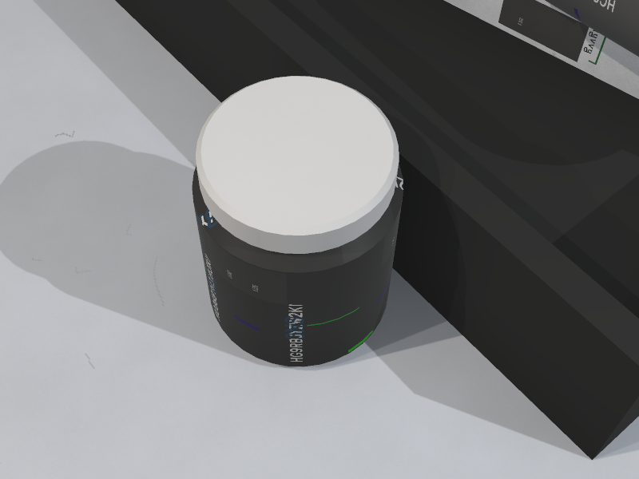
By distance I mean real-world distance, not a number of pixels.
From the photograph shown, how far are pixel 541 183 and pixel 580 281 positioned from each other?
4.73 inches

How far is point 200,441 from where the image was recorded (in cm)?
36.2

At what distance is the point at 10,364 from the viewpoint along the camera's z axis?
0.379 metres

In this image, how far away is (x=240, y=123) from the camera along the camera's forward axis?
0.322 metres

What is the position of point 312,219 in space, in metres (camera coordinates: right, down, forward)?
(-0.002, -0.007, 0.301)

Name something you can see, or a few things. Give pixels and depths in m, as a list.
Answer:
- jar [298,217]: 0.301 m

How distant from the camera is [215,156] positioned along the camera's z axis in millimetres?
314

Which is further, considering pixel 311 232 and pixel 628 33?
pixel 628 33

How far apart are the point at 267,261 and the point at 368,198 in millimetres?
40

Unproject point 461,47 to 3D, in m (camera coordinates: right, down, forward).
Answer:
(0.072, -0.098, 0.476)

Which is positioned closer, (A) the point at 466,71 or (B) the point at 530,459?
(B) the point at 530,459

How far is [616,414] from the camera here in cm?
32.7

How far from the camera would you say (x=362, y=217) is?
30.4 centimetres

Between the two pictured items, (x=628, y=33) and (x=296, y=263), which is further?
(x=628, y=33)

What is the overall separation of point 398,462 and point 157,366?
0.104 metres

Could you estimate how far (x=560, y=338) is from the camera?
328mm

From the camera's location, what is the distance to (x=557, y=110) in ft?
1.487

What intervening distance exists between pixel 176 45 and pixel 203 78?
22 millimetres
